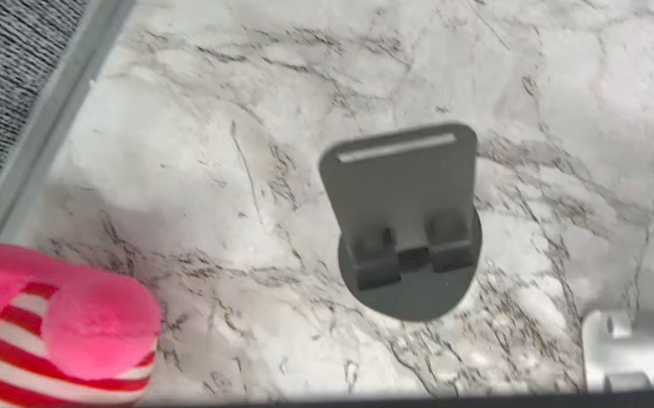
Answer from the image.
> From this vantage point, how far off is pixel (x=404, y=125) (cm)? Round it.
Pixel (x=404, y=125) appears at a camera distance of 29 centimetres.
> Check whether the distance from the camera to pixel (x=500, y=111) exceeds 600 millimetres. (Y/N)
N
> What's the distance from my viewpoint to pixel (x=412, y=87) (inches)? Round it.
From the viewpoint of this photo, pixel (x=412, y=87) is 11 inches away.
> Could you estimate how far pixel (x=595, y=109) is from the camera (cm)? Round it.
Seen from the camera, pixel (x=595, y=109) lies at a depth of 26 centimetres.
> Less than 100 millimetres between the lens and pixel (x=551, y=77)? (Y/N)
N
